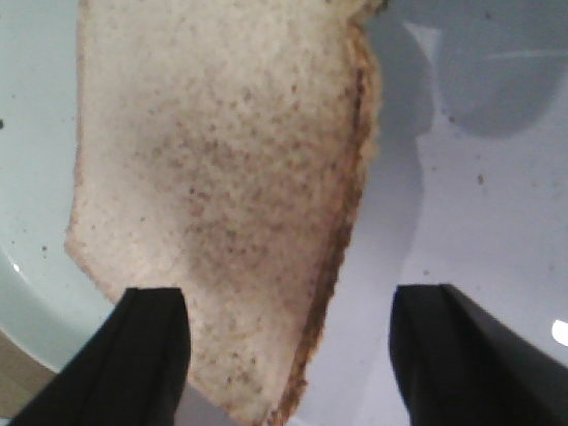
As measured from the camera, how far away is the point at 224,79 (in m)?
0.133

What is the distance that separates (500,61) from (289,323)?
8.9 cm

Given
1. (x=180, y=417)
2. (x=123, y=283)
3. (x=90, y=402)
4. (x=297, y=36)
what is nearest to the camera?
(x=90, y=402)

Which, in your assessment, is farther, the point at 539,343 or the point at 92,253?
the point at 92,253

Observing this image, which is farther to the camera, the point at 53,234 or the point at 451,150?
the point at 53,234

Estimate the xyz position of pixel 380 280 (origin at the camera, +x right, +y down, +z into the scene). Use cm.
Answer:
(3.1, 2.1, 16.3)

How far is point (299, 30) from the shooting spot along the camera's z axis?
0.119 meters

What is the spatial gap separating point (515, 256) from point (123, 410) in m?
0.111

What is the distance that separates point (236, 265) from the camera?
0.464ft

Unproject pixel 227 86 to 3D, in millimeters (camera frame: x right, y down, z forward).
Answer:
(-15, -33, 133)

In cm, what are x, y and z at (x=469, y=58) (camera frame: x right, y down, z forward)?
(5.0, -4.2, 13.9)

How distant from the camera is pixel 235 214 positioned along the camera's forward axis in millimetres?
139

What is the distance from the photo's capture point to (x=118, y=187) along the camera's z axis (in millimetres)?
170

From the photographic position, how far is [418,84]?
146mm

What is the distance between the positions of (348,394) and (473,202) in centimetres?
7.7

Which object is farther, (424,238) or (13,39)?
(13,39)

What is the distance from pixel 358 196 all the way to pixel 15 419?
8.2 centimetres

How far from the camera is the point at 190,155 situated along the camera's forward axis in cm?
14.6

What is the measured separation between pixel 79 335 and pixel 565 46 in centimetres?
20.5

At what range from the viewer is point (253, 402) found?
142 millimetres

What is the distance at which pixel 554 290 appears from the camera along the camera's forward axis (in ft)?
0.463

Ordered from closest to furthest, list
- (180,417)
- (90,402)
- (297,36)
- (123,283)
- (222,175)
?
(90,402) → (297,36) → (222,175) → (123,283) → (180,417)
